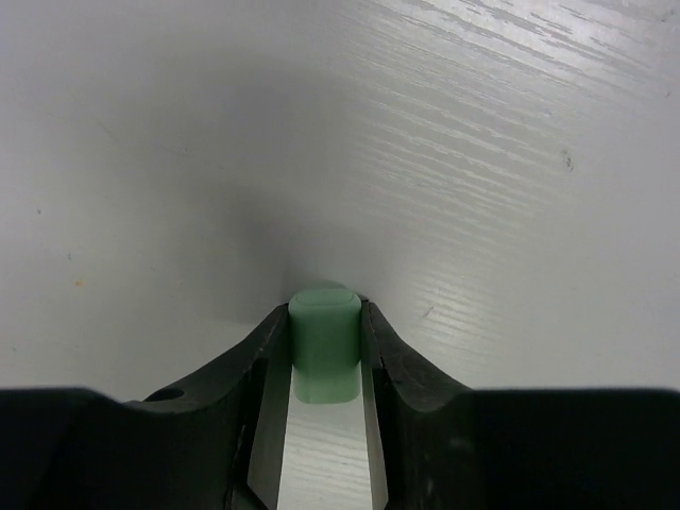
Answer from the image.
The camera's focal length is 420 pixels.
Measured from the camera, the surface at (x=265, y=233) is 6 in away.
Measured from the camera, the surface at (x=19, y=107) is 5 in away.
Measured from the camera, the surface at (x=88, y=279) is 6 in away.
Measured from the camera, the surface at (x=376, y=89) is 5 in away.
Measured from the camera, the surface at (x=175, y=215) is 5 in away.
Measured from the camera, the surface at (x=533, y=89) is 5 in away.
